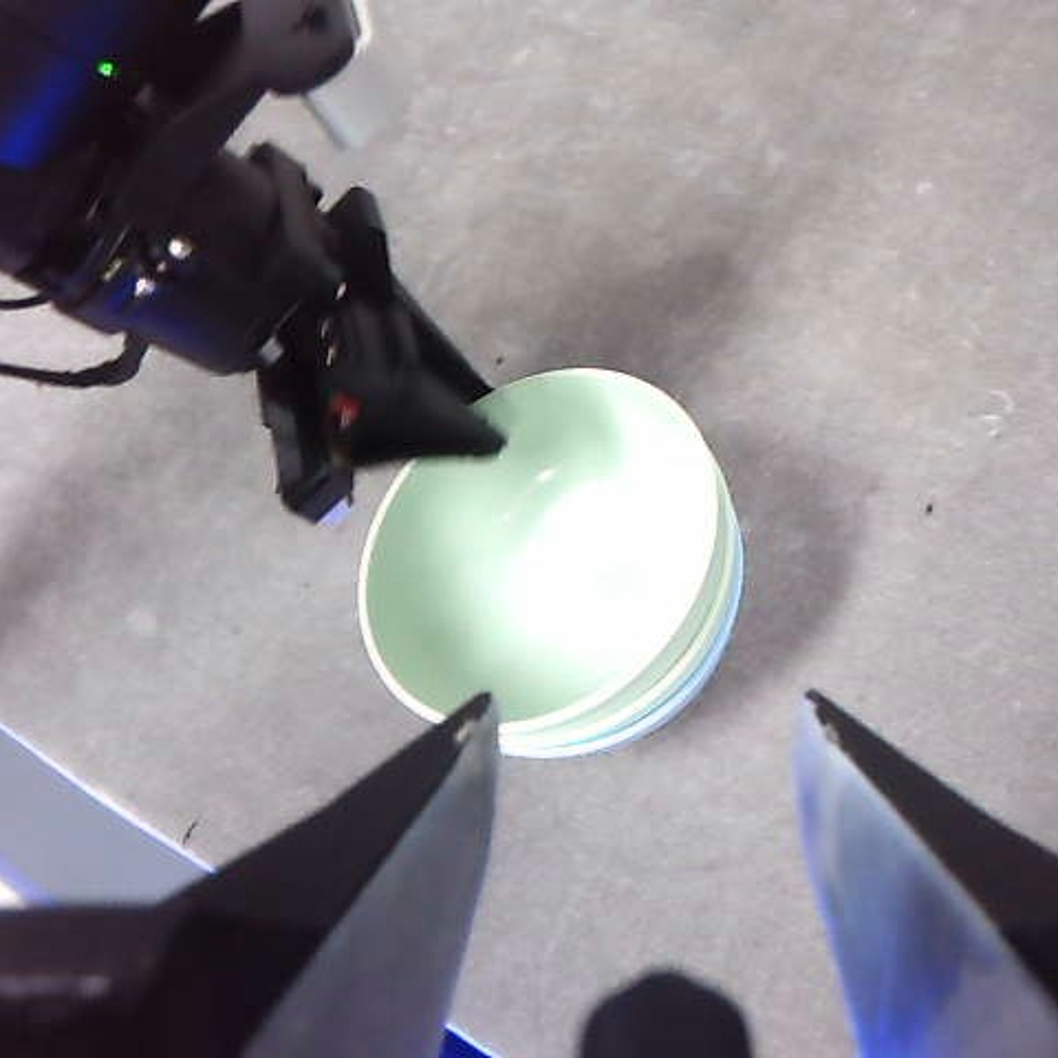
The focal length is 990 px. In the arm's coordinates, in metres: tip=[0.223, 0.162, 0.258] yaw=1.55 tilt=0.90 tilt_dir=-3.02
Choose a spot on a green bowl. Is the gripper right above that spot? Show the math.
Green bowl: pixel (536, 574)
Spot straight below the gripper: (772, 950)
Error right in the picture ≈ -0.084 m
Error up in the picture ≈ 0.137 m
Picture right, in the arm's axes = (cos(yaw), sin(yaw)) = (cos(1.55), sin(1.55)) = (0.021, 1.000)
Picture up, in the arm's axes = (-sin(yaw), cos(yaw)) = (-1.000, 0.021)
Move = error right × picture right + error up × picture up = -0.084 × (0.021, 1.000) + 0.137 × (-1.000, 0.021) = (-0.139, -0.081) m
Target = tip + move = (0.223, 0.162) + (-0.139, -0.081) = (0.084, 0.081) m
Distance to move = √((-0.139)² + (-0.081)²) = 0.161 m
Lined up (within 0.02 m)? 0.161 ≥ 0.02, so no
